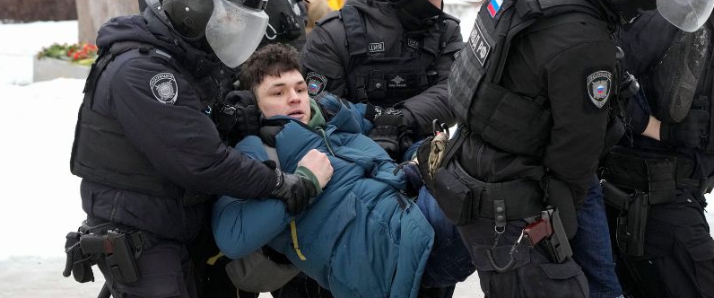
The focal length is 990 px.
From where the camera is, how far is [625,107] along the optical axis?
3645 mm

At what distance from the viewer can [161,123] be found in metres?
3.18

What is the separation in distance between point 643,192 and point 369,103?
1230 mm

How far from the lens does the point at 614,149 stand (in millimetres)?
3908

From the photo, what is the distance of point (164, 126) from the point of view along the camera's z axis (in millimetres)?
3185

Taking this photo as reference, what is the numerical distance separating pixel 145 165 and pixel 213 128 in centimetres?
26

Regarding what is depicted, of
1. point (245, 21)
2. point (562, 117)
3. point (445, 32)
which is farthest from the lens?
point (445, 32)

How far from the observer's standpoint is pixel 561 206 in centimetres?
313

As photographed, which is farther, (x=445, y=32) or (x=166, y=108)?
(x=445, y=32)

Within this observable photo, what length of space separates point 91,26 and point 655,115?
955cm

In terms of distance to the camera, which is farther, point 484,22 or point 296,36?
point 296,36

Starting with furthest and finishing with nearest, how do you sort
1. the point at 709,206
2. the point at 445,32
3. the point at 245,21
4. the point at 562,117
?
1. the point at 709,206
2. the point at 445,32
3. the point at 245,21
4. the point at 562,117

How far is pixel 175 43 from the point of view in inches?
132

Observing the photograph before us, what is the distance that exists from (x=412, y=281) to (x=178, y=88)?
1021mm

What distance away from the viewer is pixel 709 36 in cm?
365

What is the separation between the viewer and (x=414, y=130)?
4287 mm

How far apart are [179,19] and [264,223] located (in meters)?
0.75

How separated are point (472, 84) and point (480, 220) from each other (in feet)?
1.42

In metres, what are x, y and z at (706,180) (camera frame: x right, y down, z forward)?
(1.36, 0.12, 3.80)

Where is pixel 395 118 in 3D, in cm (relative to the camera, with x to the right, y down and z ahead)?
(16, -13, 416)

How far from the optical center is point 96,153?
333cm

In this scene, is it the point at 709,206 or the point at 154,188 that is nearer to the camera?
the point at 154,188

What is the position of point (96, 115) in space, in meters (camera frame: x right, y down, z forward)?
(-0.87, -0.11, 3.32)
